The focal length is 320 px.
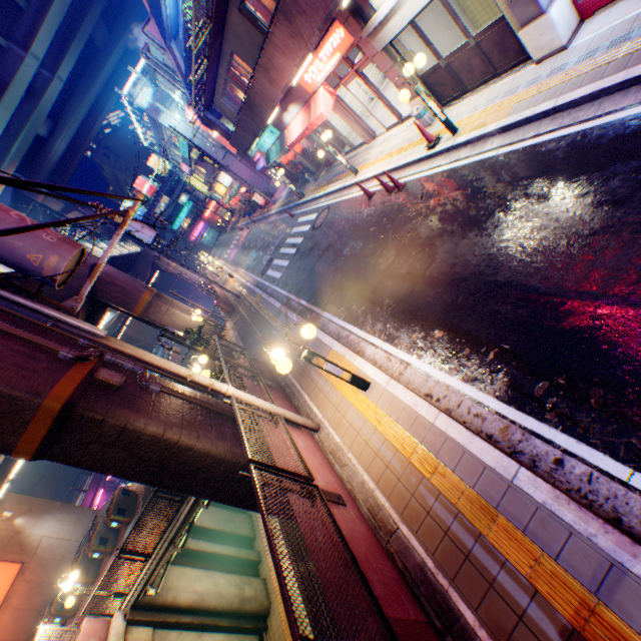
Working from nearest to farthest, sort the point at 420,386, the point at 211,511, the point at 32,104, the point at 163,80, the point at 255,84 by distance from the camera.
the point at 420,386, the point at 255,84, the point at 211,511, the point at 163,80, the point at 32,104

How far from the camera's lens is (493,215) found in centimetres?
652

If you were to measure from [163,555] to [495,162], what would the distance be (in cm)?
1650

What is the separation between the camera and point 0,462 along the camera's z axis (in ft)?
59.0

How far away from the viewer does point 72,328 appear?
520 cm

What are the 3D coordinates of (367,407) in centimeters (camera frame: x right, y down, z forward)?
(94, 175, 649)

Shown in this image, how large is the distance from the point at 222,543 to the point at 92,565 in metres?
6.89

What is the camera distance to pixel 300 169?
21.7 metres

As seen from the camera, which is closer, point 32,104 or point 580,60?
point 580,60

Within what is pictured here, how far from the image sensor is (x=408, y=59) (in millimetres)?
9570

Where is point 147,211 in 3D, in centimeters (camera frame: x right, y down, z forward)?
(-3915, -2462, 7262)

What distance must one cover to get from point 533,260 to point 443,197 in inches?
147

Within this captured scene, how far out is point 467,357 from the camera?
5.41m

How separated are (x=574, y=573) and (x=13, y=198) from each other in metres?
57.0

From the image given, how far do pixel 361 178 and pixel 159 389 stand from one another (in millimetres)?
11087

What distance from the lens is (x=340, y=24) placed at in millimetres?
9312

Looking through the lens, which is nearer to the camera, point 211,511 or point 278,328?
point 278,328

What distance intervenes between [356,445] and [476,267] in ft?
13.6

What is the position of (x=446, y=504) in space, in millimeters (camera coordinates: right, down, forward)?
(1693, 2475, 4316)

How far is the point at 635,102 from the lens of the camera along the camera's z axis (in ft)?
16.9

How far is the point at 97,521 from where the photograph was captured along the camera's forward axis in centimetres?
1700

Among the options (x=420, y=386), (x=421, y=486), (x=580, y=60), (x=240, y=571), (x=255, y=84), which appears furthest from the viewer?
(x=240, y=571)
